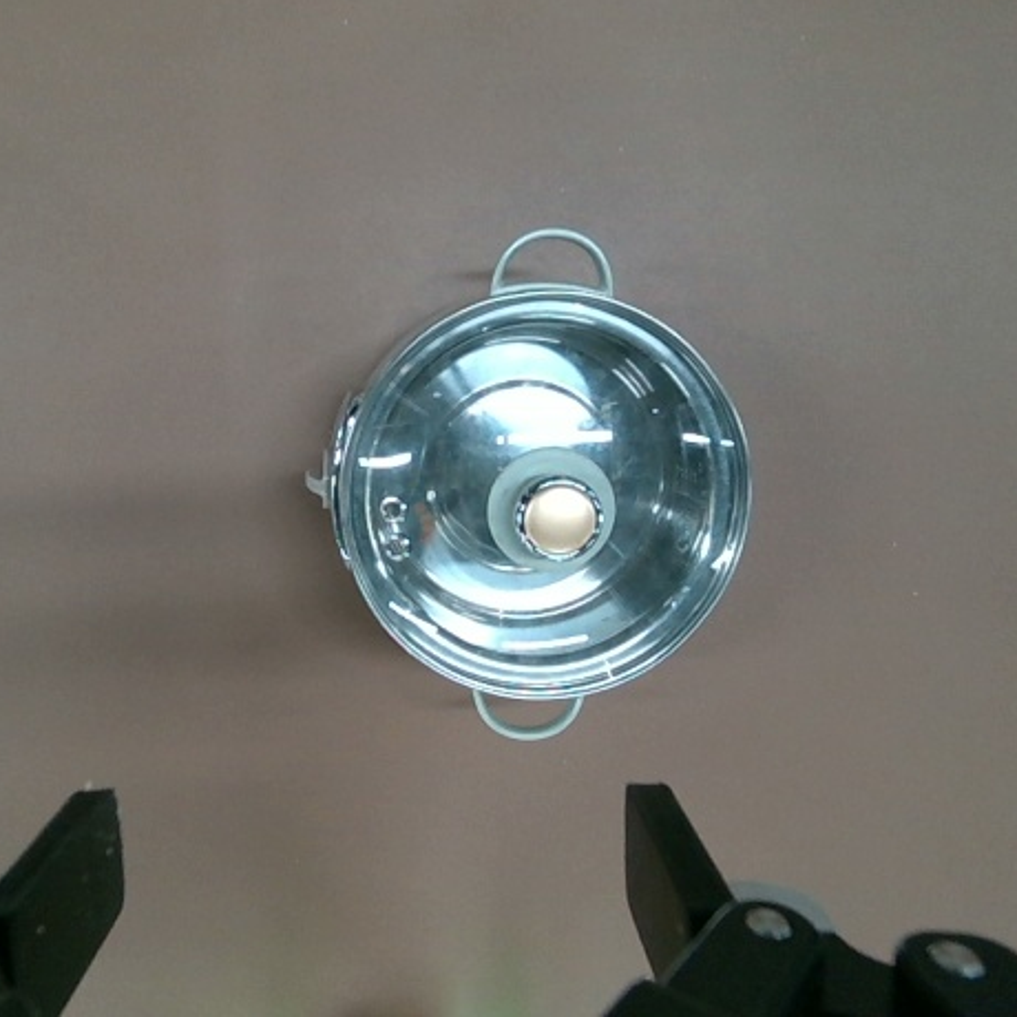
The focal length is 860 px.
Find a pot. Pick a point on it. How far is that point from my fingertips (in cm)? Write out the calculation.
Where the fingertips would meet: at (373, 801), depth ≈ 16.4 cm
Pot: at (529, 485), depth ≈ 46.3 cm
Ahead = object depth - fingertip depth = 46.3 - 16.4 = 29.9 cm
Right of the fingertips ≈ 6.5 cm
Down from the fingertips ≈ -6.2 cm
Straight-line distance = √(ahead² + right² + down²) = √(29.9² + 6.5² + (-6.2)²) = 31.2 cm
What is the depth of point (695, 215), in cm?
59.9
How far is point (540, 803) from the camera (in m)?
0.66
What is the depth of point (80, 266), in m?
0.60
